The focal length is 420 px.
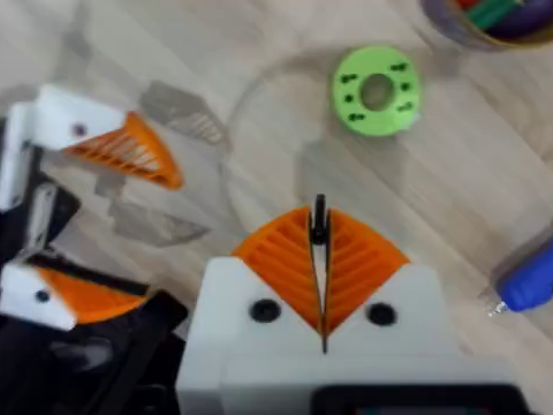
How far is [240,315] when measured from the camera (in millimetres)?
146

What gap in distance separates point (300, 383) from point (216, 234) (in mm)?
396

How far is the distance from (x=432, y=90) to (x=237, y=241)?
0.272m

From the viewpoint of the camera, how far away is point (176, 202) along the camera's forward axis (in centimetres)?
48.4

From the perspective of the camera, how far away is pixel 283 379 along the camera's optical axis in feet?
0.349

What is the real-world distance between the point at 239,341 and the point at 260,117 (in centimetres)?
34.1

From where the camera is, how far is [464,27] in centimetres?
33.0

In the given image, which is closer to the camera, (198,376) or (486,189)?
(198,376)

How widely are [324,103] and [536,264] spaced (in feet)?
0.970

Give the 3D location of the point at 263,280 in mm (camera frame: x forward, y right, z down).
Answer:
(163, -5, 28)

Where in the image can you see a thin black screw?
(317, 221)

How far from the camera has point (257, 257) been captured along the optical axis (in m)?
0.173

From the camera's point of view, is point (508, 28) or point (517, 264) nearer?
point (508, 28)

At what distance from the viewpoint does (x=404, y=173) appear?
0.456 metres

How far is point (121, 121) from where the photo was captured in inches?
11.02

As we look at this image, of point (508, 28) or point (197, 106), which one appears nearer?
point (508, 28)

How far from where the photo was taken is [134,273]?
51.7 cm

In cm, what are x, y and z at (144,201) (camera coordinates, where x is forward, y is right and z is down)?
(48.6, -14.7, -0.7)
